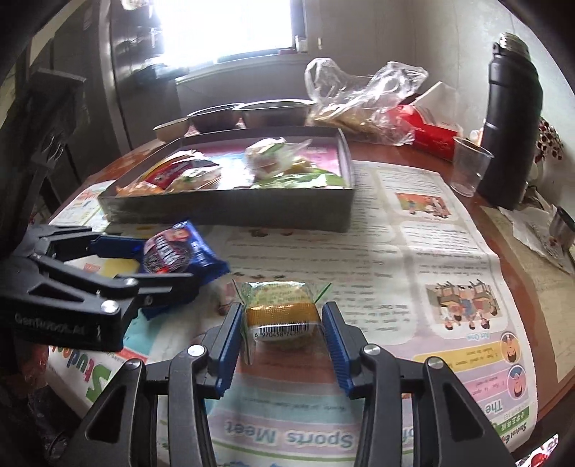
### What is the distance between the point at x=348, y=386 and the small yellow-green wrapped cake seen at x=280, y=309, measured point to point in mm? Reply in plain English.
The distance separating the point at x=348, y=386 and the small yellow-green wrapped cake seen at x=280, y=309 is roughly 52mm.

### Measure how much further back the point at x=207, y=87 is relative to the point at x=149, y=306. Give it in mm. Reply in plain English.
In this image, the point at x=207, y=87 is behind the point at x=149, y=306 by roughly 963mm.

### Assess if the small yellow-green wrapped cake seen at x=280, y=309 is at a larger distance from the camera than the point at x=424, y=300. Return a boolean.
False

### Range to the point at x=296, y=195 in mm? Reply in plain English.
The point at x=296, y=195 lies at roughly 164mm from the camera.

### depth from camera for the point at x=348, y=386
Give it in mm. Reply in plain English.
The z-distance from the camera to the point at x=348, y=386 is 63mm.

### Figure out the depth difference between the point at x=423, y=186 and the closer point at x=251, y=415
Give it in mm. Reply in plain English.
The distance from the camera to the point at x=423, y=186 minus the distance to the point at x=251, y=415 comes out to 151mm.

